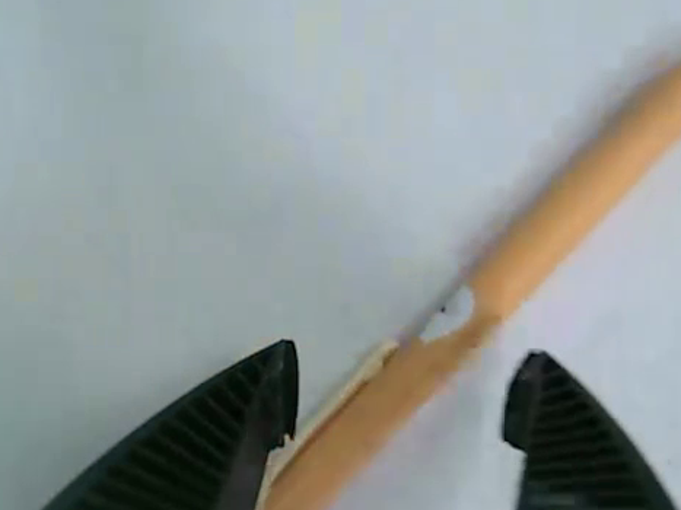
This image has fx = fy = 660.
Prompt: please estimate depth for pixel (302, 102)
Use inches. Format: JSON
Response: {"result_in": 5.5}

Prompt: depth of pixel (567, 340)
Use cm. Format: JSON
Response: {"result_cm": 13.4}

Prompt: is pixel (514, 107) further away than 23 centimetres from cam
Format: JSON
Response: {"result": false}

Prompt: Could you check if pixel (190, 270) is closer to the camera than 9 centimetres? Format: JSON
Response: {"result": false}

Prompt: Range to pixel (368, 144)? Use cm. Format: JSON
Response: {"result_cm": 13.8}

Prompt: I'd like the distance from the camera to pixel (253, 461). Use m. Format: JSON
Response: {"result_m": 0.110}

